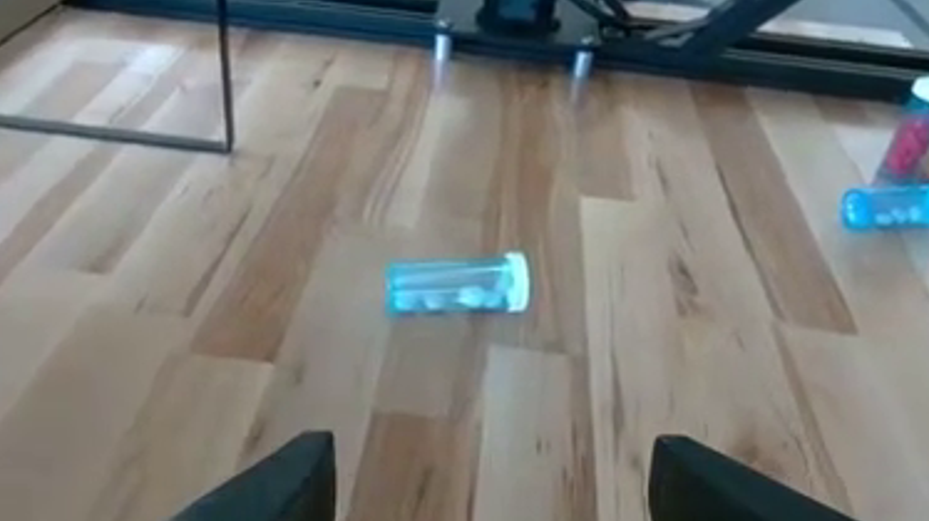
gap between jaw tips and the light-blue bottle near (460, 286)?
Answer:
26.2 centimeters
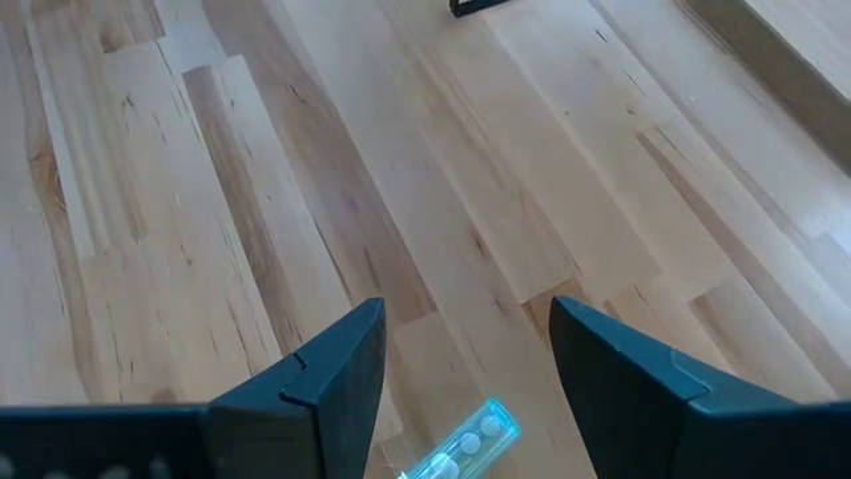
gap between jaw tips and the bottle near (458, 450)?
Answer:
13.7 centimeters
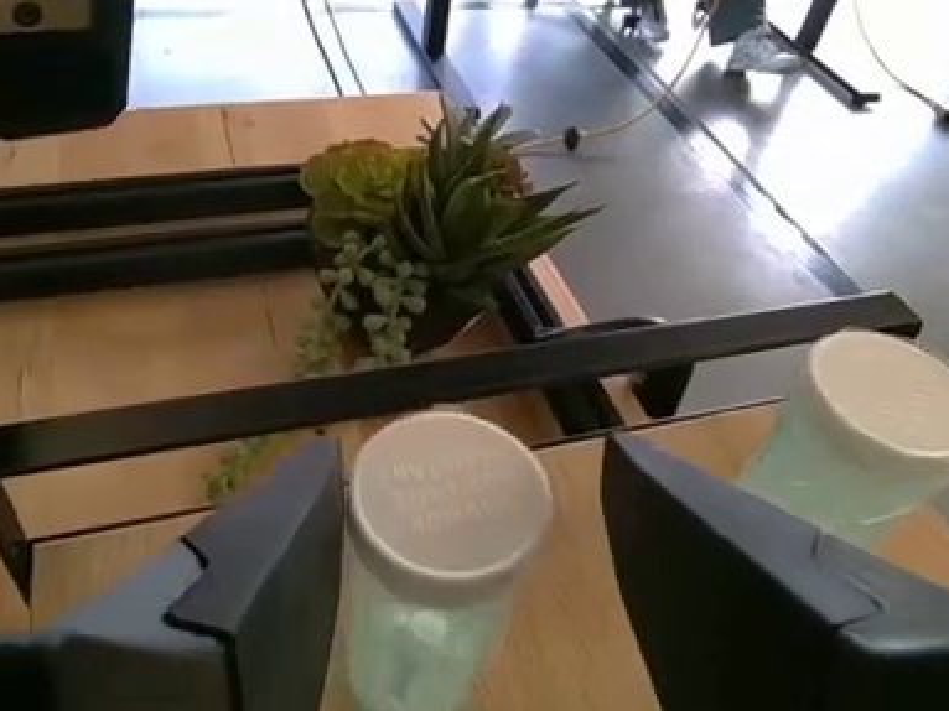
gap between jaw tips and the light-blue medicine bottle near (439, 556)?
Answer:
1.7 centimeters
